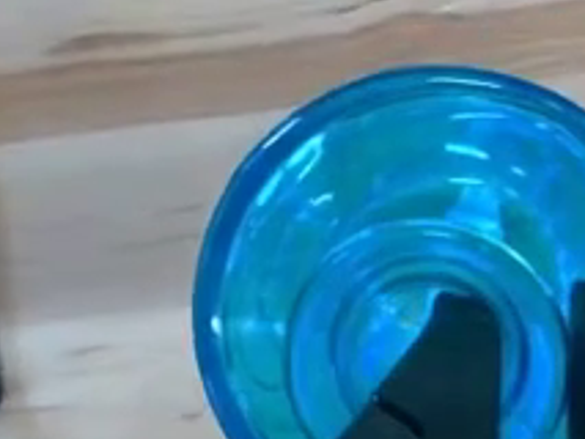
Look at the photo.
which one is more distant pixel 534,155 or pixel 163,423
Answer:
pixel 163,423
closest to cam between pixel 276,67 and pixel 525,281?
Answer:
pixel 525,281
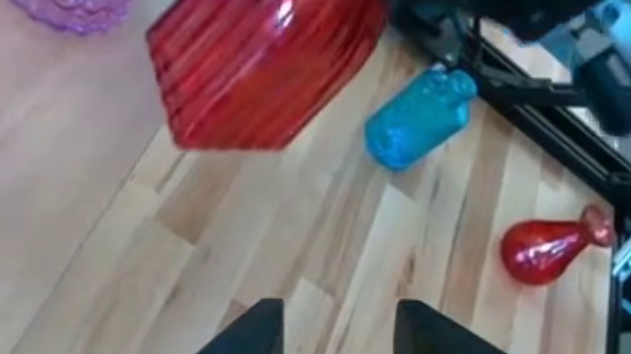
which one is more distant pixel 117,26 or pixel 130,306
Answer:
pixel 130,306
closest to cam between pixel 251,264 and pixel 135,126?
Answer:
pixel 135,126
